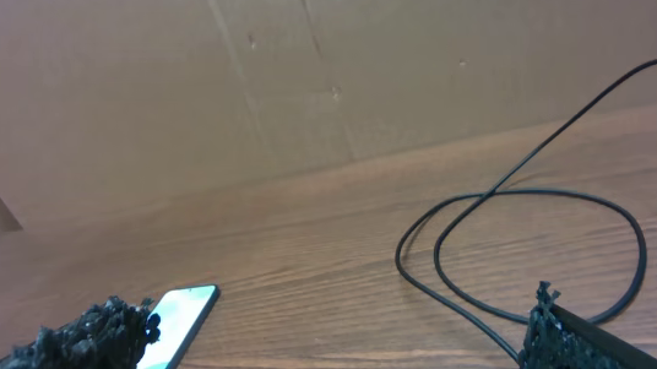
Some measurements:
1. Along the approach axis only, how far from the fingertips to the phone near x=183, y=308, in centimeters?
26.3
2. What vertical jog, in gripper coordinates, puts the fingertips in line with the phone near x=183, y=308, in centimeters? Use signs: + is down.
24.2
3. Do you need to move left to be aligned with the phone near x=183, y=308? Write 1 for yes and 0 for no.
1
